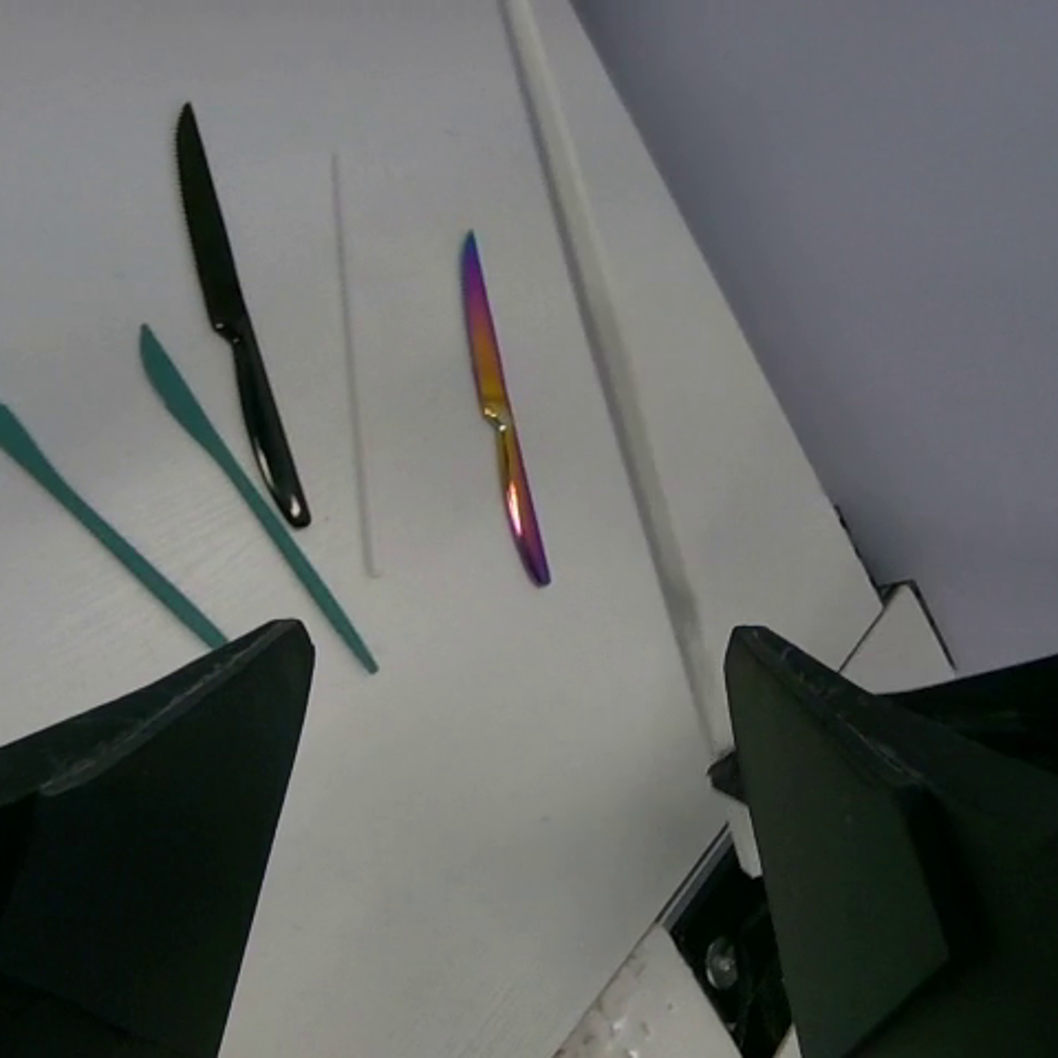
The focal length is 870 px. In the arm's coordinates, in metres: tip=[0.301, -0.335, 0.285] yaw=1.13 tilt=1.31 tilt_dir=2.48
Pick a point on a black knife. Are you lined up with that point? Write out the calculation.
Black knife: pixel (239, 331)
Spot straight below the gripper: (122, 754)
Gap right in the image ≈ 0.017 m
Gap up in the image ≈ 0.195 m
Image right, in the arm's axes = (cos(yaw), sin(yaw)) = (cos(1.13), sin(1.13)) = (0.427, 0.904)
Image up, in the arm's axes = (-sin(yaw), cos(yaw)) = (-0.904, 0.427)
Move = gap right · image right + gap up · image up = 0.017 · (0.427, 0.904) + 0.195 · (-0.904, 0.427) = (-0.169, 0.099) m
Target = tip + move = (0.301, -0.335) + (-0.169, 0.099) = (0.132, -0.236) m
Distance to move = √((-0.169)² + 0.099²) = 0.196 m
Lined up (within 0.02 m)? 0.196 ≥ 0.02, so no
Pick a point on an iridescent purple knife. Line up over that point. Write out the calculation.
Iridescent purple knife: pixel (503, 422)
Spot straight below the gripper: (122, 754)
Gap right in the image ≈ 0.169 m
Gap up in the image ≈ 0.197 m
Image right, in the arm's axes = (cos(yaw), sin(yaw)) = (cos(1.13), sin(1.13)) = (0.427, 0.904)
Image up, in the arm's axes = (-sin(yaw), cos(yaw)) = (-0.904, 0.427)
Move = gap right · image right + gap up · image up = 0.169 · (0.427, 0.904) + 0.197 · (-0.904, 0.427) = (-0.106, 0.237) m
Target = tip + move = (0.301, -0.335) + (-0.106, 0.237) = (0.195, -0.098) m
Distance to move = √((-0.106)² + 0.237²) = 0.260 m
Lined up to begin with (within 0.02 m)? 0.260 ≥ 0.02, so no
